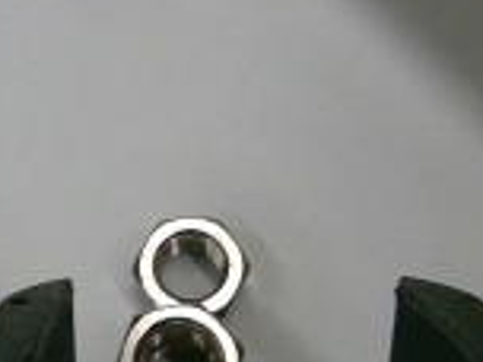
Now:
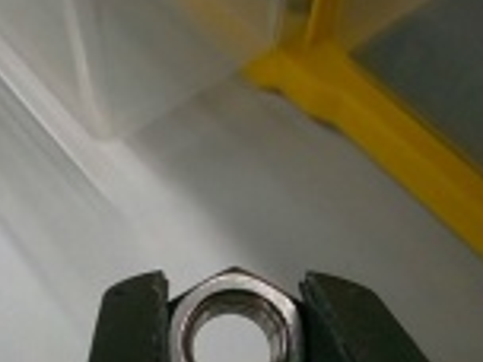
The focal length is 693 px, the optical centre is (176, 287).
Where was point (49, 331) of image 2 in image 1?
out of view
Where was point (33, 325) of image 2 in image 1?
out of view
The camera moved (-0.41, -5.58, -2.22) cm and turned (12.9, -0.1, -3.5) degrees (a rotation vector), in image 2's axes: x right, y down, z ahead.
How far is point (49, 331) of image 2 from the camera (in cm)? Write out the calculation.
Same point in image 1: out of view, so can't triangulate
Depth by eye: about 20.6 cm
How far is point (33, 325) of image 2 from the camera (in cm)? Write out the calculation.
Same point in image 1: out of view, so can't triangulate
Depth by eye: about 20.8 cm
